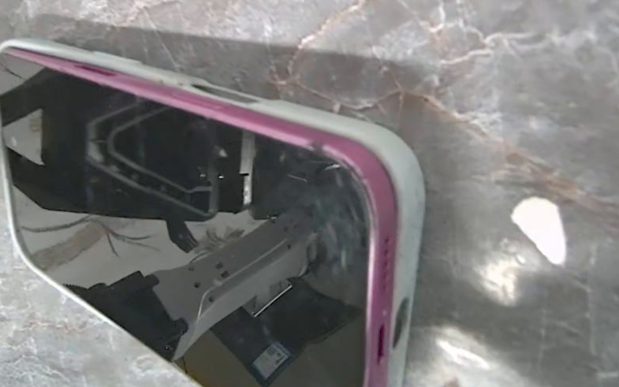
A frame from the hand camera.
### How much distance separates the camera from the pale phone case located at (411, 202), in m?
0.105

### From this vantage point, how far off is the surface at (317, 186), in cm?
10.0

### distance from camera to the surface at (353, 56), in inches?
4.4

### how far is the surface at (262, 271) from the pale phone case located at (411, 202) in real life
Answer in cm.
3.4

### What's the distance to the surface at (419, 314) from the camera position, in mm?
118

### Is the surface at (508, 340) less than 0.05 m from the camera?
No

